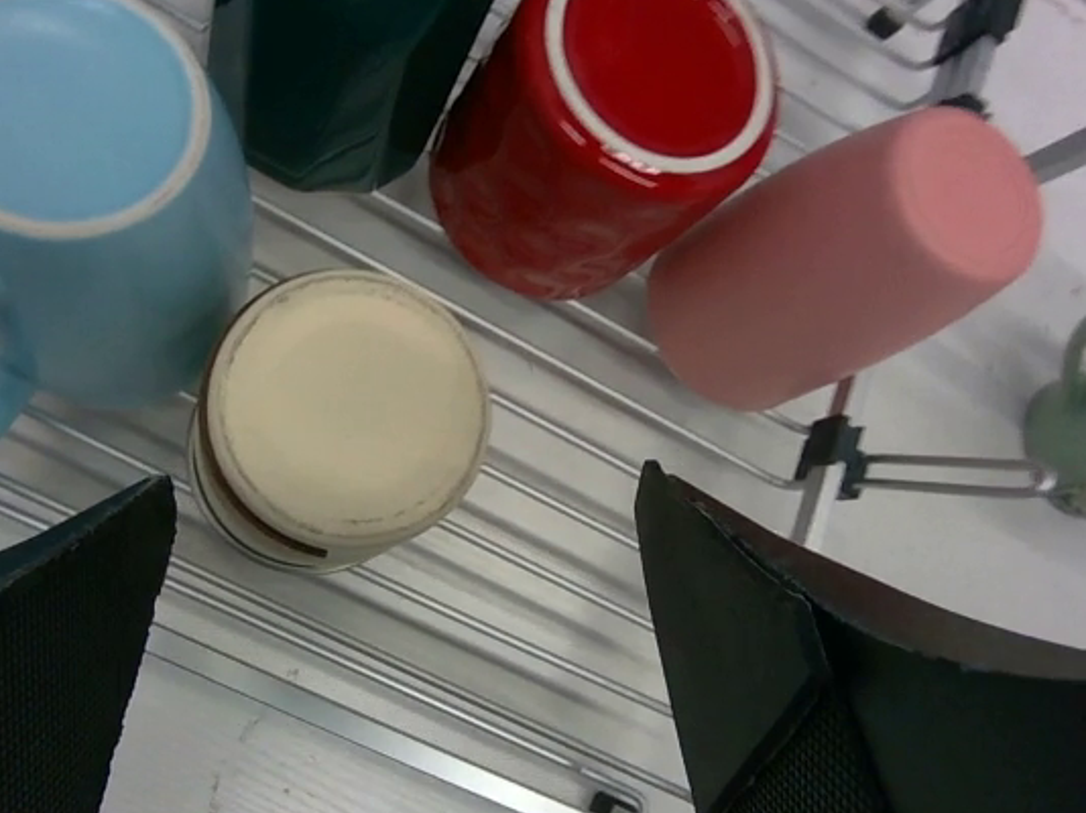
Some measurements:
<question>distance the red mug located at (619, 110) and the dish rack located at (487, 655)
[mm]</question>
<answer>I get 201 mm.</answer>
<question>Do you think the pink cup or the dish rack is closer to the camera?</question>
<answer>The pink cup sits closer.</answer>
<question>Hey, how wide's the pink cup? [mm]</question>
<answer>Maybe 65 mm.</answer>
